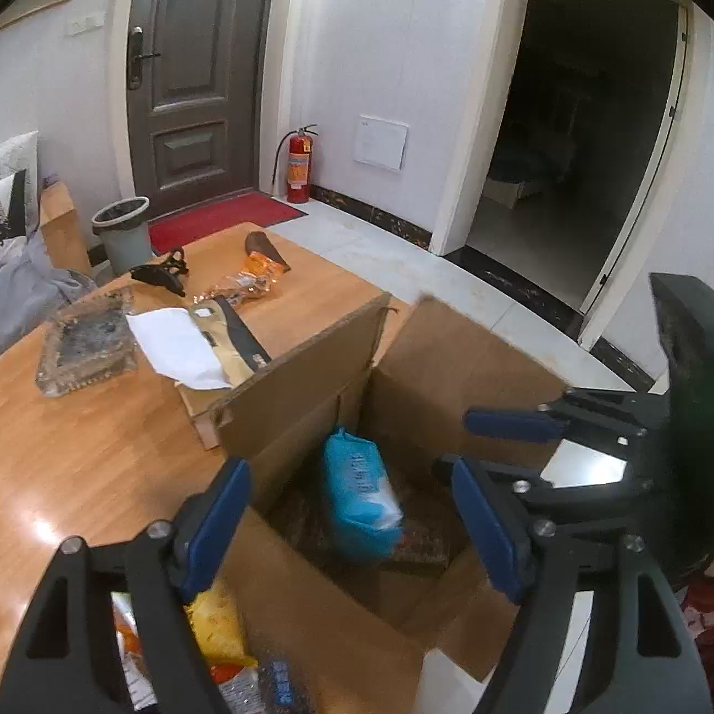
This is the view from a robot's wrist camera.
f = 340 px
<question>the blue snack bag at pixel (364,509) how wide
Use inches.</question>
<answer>1.7in</answer>
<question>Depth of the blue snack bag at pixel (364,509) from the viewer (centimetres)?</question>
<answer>20.8cm</answer>
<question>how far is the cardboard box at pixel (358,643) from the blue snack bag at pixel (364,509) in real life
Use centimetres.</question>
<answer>9.7cm</answer>
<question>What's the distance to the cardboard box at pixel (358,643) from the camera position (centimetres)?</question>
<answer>11.9cm</answer>
